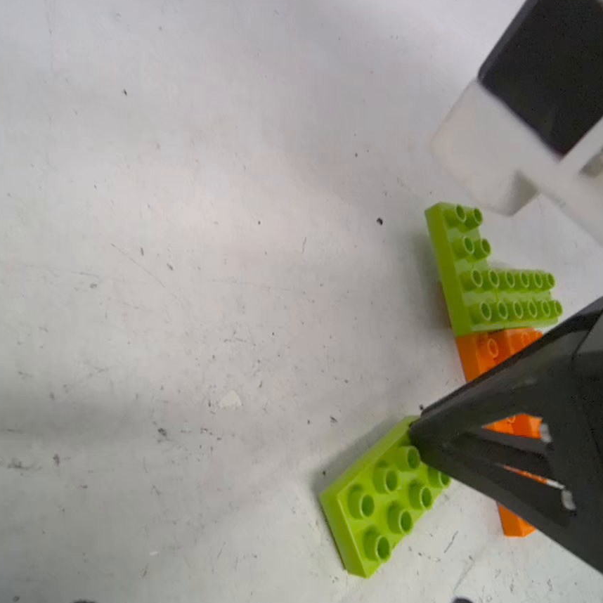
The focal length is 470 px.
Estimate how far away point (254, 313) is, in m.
0.178
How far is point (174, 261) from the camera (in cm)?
16.3
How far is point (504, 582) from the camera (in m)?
0.230
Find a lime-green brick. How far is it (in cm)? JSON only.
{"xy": [376, 502], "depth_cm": 17.6}
